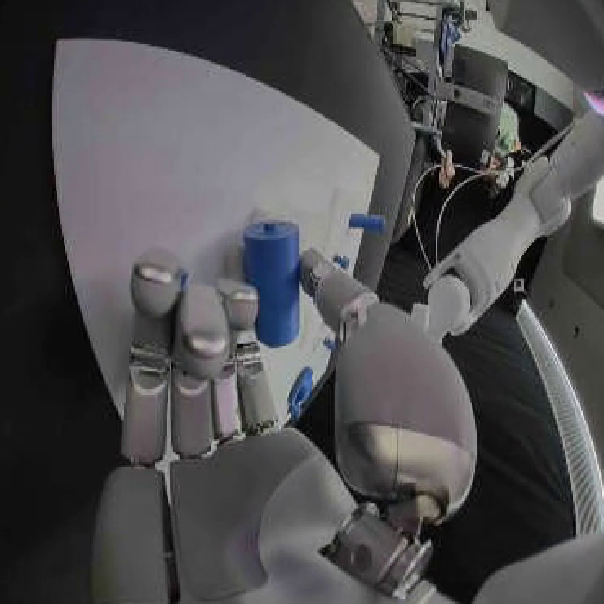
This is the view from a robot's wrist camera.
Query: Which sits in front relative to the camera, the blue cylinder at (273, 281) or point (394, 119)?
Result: The closer one is the blue cylinder at (273, 281).
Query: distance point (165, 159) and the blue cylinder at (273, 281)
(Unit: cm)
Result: 8.0cm or so.
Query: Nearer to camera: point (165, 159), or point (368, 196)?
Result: Point (165, 159) is nearer.
